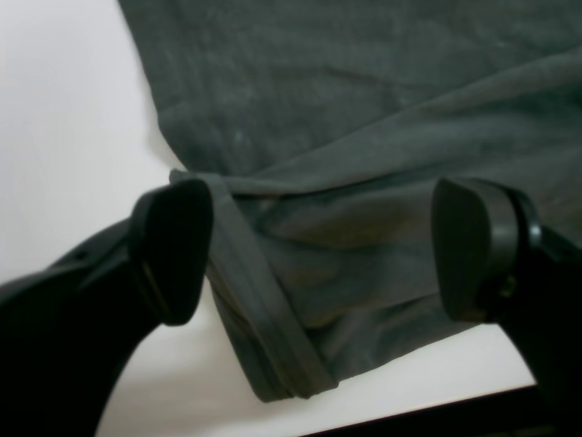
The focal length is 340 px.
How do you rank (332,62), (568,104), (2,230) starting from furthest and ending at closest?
1. (2,230)
2. (332,62)
3. (568,104)

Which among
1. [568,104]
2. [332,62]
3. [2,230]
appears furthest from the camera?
[2,230]

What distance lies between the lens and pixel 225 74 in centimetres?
16.2

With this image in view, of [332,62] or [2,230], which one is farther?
[2,230]

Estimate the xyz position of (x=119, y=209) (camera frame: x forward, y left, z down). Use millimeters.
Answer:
(198, 93, -5)

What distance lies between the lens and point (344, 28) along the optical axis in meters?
0.142

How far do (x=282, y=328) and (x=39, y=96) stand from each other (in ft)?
0.609

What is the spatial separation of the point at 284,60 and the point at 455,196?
10.7 cm

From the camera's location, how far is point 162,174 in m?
0.184

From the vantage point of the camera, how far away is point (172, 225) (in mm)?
84

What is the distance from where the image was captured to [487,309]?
2.77 inches

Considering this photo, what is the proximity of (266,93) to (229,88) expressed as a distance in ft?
0.059

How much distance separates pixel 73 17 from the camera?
0.614ft

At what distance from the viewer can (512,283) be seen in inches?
2.57

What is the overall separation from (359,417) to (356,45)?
177 millimetres

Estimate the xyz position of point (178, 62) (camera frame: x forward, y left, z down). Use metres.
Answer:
(0.169, 0.053, -0.074)

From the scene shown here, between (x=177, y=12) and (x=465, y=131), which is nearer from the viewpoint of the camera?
(x=465, y=131)

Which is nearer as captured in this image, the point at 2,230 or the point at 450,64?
the point at 450,64

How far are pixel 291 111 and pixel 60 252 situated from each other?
0.545 feet

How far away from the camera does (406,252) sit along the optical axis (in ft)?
0.398

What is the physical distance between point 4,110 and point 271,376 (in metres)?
0.214

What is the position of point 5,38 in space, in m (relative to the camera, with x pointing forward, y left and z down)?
(0.204, 0.157, -0.099)

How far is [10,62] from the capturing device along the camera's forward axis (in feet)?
0.676
